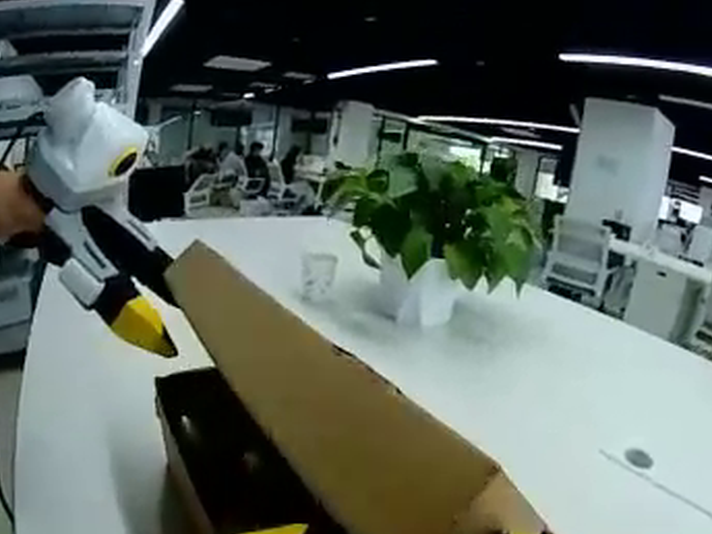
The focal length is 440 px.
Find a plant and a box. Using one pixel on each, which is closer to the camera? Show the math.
Plant: at (429, 208), depth ≈ 64.7 cm
Box: at (286, 435), depth ≈ 12.7 cm
Compare the depths: 12.7 < 64.7
Answer: box
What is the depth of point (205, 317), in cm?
19.2
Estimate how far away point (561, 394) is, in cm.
60.0
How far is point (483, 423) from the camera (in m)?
0.502
